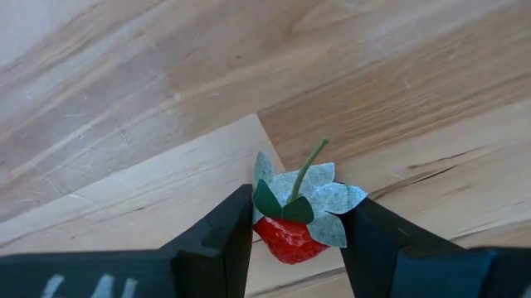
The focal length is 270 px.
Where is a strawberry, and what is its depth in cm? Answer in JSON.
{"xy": [292, 245], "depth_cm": 9.0}
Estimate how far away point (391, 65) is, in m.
0.089
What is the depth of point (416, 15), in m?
0.082
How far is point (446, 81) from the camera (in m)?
0.090
